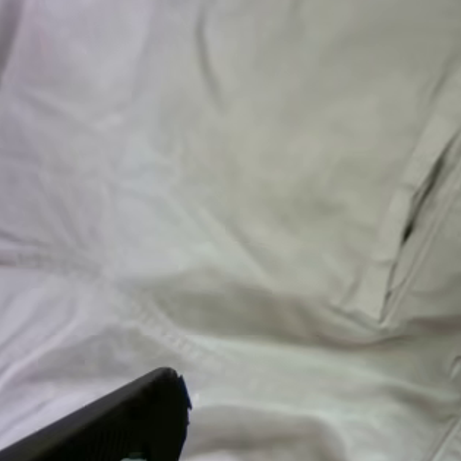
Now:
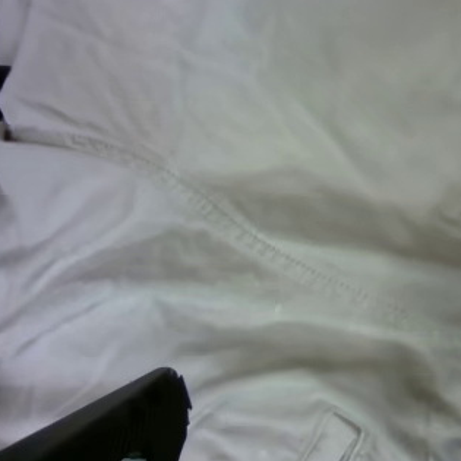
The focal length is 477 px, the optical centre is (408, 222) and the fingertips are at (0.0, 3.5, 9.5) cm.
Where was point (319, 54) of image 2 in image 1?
[220, 171]
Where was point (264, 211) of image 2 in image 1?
[182, 309]
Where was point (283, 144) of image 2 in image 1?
[196, 247]
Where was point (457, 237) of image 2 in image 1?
[339, 323]
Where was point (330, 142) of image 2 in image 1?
[233, 245]
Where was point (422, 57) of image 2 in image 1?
[299, 170]
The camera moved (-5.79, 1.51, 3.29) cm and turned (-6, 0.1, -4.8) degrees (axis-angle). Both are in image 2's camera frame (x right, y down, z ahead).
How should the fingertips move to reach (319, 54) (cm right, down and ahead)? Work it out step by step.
In image 1: (220, 171)
Lens distortion: small
Without the rotation = (220, 171) rotated by (6, -0.1, 4.8) degrees = (223, 104)
Disparity in x = 223 - 319 = -96 px
Pixels from centre = 223 - 408 = -185 px
Depth = (focal length · move right - pixels from centre · move ahead) / disparity = (477 · (-5.79) - (-185) · 3.29) / (-96) = (-2761.83 - (-608.65)) / (-96) = -2153.18 / (-96) = 22.4 cm
Right of the camera = (x - centre x) · depth / focal length = (319 - 408) · 22.4 / 477 = -4.2 cm
Down from the camera = (y - centre y) · depth / focal length = (54 - 222) · 22.4 / 477 = -7.9 cm
Offset = (right, down, depth) - fingertips = (-4.2, -7.9, 22.4) - (0.0, 3.5, 9.5) = (-4.2, -11.4, 12.9) cm
Is that point where the fingertips would close? no
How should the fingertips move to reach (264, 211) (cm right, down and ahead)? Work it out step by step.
In image 1: (182, 309)
Lens distortion: small
Without the rotation = (182, 309) rotated by (6, -0.1, 4.8) degrees = (179, 239)
Disparity in x = 179 - 264 = -85 px
Pixels from centre = 179 - 408 = -229 px
Depth = (focal length · move right - pixels from centre · move ahead) / disparity = (477 · (-5.79) - (-229) · 3.29) / (-85) = (-2761.83 - (-753.41)) / (-85) = -2008.42 / (-85) = 23.6 cm
Right of the camera = (x - centre x) · depth / focal length = (264 - 408) · 23.6 / 477 = -7.1 cm
Down from the camera = (y - centre y) · depth / focal length = (211 - 222) · 23.6 / 477 = -0.5 cm
Offset = (right, down, depth) - fingertips = (-7.1, -0.5, 23.6) - (0.0, 3.5, 9.5) = (-7.1, -4.0, 14.1) cm
Is that point where the fingertips would close? no
